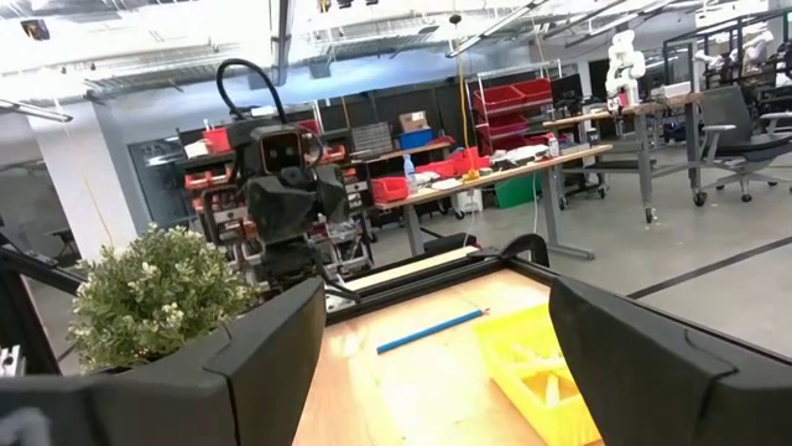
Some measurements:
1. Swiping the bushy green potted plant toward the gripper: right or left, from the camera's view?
right
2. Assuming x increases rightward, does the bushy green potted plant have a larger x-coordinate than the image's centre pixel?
no
